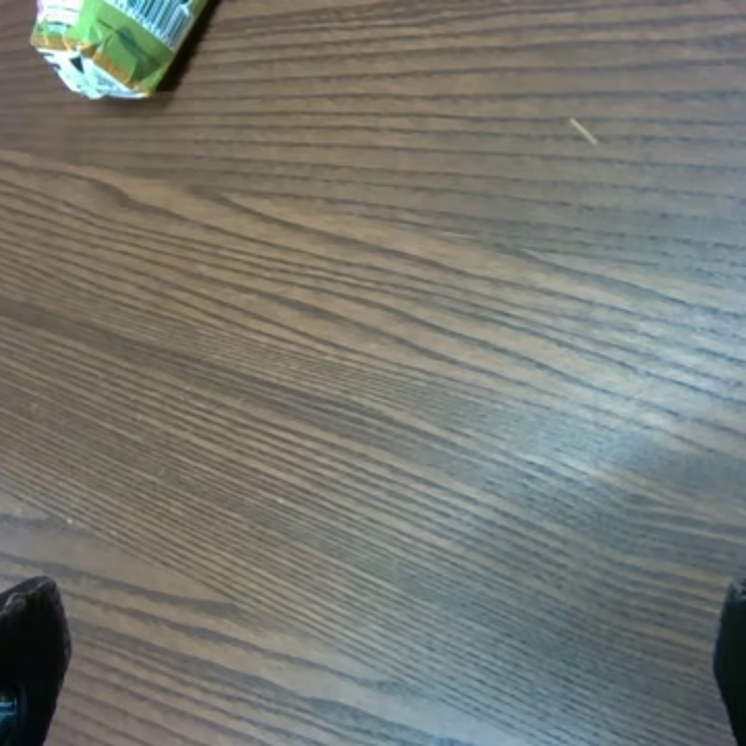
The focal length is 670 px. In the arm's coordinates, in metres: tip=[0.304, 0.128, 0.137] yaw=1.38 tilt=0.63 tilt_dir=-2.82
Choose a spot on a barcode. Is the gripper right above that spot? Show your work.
Barcode: pixel (170, 30)
Going straight down, the gripper lands at: (534, 517)
Error right in the image ≈ -0.151 m
Error up in the image ≈ 0.207 m
Image right, in the arm's axes = (cos(yaw), sin(yaw)) = (cos(1.38), sin(1.38)) = (0.190, 0.982)
Image up, in the arm's axes = (-sin(yaw), cos(yaw)) = (-0.982, 0.190)
Move = error right × image right + error up × image up = -0.151 × (0.190, 0.982) + 0.207 × (-0.982, 0.190) = (-0.232, -0.109) m
Goal = tip + move = (0.304, 0.128) + (-0.232, -0.109) = (0.072, 0.019) m
Length of the move = √((-0.232)² + (-0.109)²) = 0.256 m
Lined up (within 0.02 m)? 0.256 ≥ 0.02, so no
